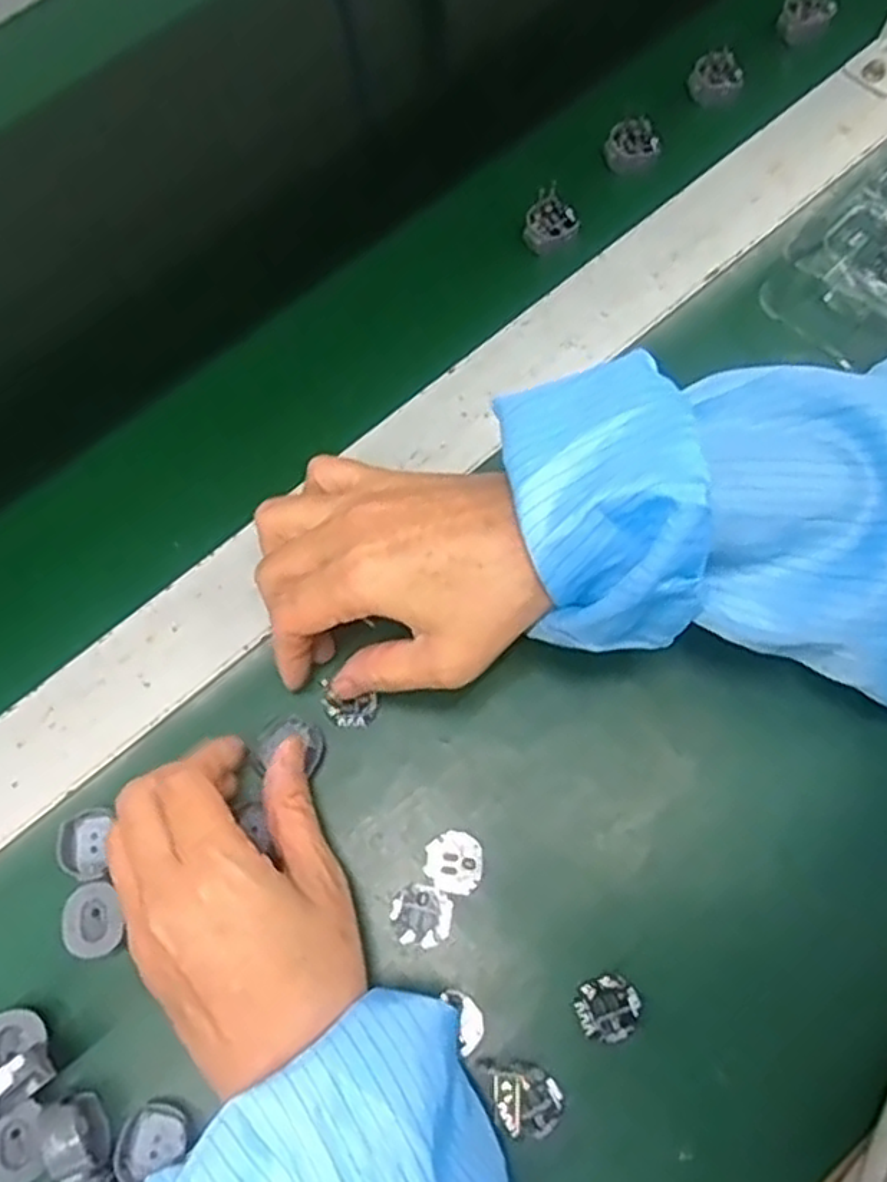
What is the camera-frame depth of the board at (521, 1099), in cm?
32.8
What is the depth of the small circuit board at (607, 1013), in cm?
33.7
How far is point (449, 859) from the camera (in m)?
0.355
